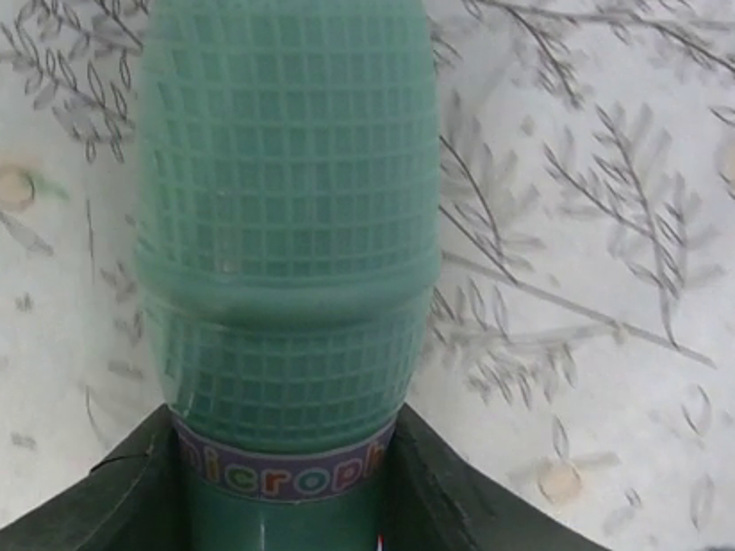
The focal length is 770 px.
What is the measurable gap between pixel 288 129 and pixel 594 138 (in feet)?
0.261

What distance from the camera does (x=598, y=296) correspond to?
0.537 feet

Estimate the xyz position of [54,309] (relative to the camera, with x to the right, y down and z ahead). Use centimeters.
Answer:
(-6.3, 0.7, 15.0)

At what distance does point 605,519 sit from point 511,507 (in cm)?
10.0

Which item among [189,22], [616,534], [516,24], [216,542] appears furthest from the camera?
[616,534]

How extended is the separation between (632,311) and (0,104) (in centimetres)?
13.1

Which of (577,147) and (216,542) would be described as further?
(577,147)

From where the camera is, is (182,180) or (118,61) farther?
(118,61)

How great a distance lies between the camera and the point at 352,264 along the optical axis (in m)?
0.102

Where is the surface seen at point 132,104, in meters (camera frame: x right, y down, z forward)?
(-0.043, -0.031, 0.138)

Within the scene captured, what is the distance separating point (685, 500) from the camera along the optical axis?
0.597 feet

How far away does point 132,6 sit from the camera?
0.135 m

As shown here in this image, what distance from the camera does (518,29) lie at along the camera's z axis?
5.74 inches

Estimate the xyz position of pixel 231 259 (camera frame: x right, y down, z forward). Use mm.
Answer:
(-18, -2, 98)

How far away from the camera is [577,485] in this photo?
17.7cm

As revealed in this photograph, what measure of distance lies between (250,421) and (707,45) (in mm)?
110

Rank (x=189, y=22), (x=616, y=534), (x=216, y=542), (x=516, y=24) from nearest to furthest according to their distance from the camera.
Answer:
(x=189, y=22) → (x=216, y=542) → (x=516, y=24) → (x=616, y=534)

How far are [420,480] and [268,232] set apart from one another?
38 millimetres

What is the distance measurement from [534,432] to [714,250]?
52 millimetres

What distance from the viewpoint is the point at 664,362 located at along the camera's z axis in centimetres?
17.0

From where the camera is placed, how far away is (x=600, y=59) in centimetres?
14.9

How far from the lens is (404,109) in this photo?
0.337 ft

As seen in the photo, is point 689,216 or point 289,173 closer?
point 289,173
